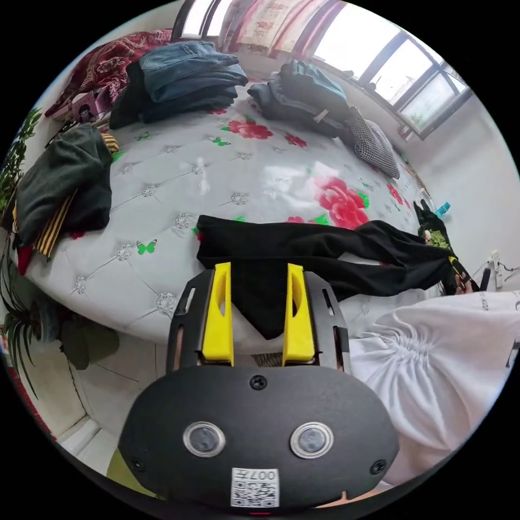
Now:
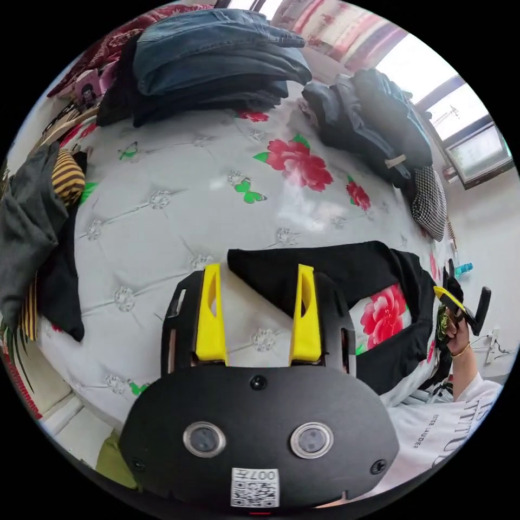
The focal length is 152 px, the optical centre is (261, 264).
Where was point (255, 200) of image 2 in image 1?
[224, 144]
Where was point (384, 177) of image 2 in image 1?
[322, 133]
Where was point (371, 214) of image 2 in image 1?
[308, 149]
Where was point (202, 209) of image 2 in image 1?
[195, 150]
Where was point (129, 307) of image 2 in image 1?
[150, 194]
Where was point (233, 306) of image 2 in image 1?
[216, 183]
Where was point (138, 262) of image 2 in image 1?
[159, 173]
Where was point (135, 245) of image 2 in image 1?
[157, 167]
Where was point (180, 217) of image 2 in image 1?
[183, 154]
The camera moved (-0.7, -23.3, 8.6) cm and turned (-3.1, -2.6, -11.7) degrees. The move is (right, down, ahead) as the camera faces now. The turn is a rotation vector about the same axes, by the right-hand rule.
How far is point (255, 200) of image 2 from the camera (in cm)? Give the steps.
Same point in image 1: (224, 144)
Lens distortion: too large to triangulate
Estimated depth ≈ 20.5 cm
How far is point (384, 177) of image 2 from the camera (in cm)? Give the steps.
Same point in image 1: (322, 133)
Lens distortion: too large to triangulate
Estimated depth ≈ 32.7 cm
